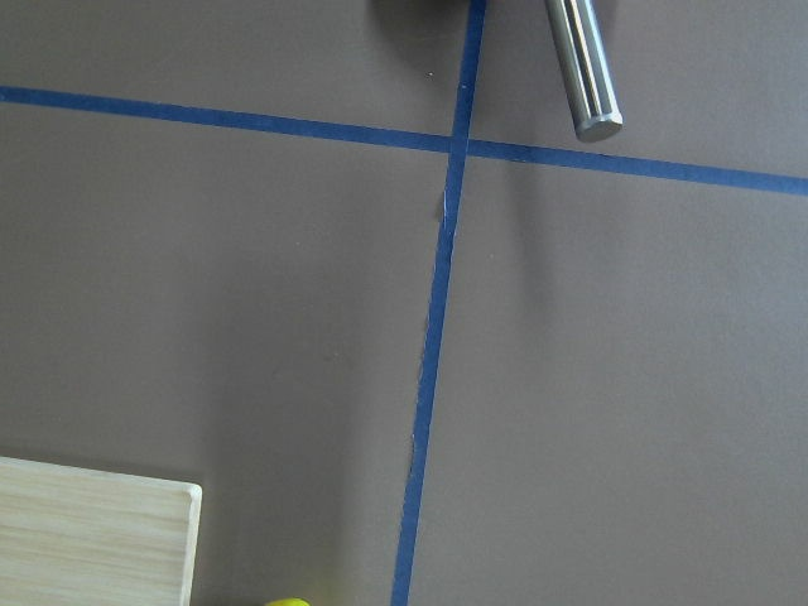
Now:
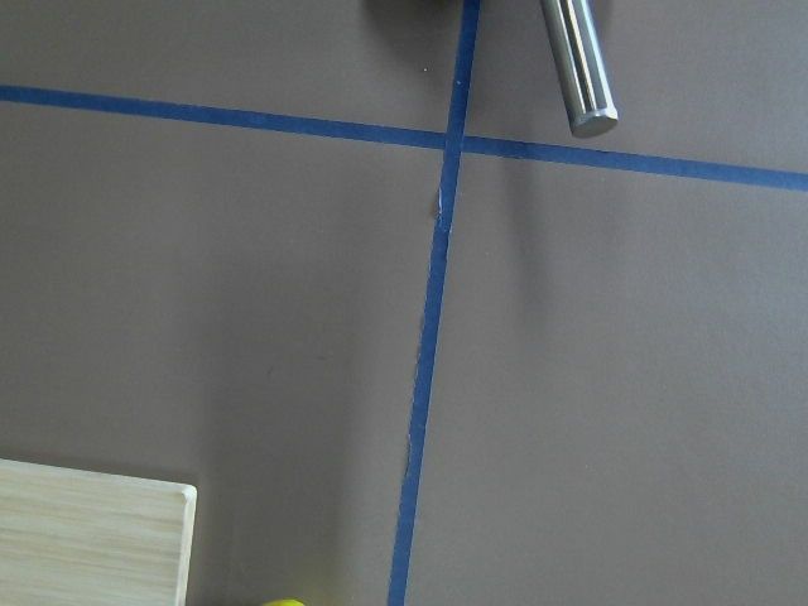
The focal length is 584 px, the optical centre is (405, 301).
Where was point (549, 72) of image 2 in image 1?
[553, 77]
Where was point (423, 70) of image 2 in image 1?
[429, 74]
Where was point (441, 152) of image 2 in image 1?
[446, 155]
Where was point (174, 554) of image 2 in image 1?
[180, 553]
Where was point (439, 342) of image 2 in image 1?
[444, 344]
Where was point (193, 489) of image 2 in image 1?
[198, 488]
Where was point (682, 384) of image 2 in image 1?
[684, 386]
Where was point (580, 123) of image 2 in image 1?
[585, 127]
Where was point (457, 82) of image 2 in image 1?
[462, 86]
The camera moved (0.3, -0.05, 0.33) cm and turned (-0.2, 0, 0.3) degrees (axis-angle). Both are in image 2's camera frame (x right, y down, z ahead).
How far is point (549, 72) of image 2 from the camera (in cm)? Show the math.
Match in image 1: (553, 77)
Lens distortion: small
With the camera's turn undone = (553, 77) rotated by (0.2, 0, -0.3) degrees = (552, 74)
Shift in x = 552 − 549 = 3 px, too small to triangulate
Estimated depth ≈ 35.6 cm
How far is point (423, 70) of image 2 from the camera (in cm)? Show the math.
Match in image 1: (429, 74)
Lens distortion: small
With the camera's turn undone = (429, 74) rotated by (0.2, 0, -0.3) degrees = (428, 72)
Shift in x = 428 − 423 = 5 px, too small to triangulate
Estimated depth ≈ 35.8 cm
